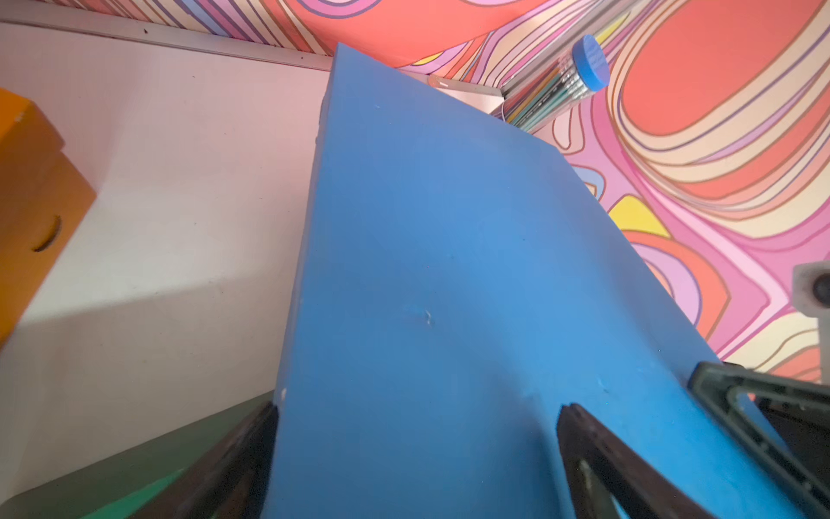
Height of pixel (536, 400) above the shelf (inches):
10
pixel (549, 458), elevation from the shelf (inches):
10
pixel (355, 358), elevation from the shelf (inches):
9
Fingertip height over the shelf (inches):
9
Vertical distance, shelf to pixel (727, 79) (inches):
12
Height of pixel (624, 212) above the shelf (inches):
5
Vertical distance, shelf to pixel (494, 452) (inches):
10
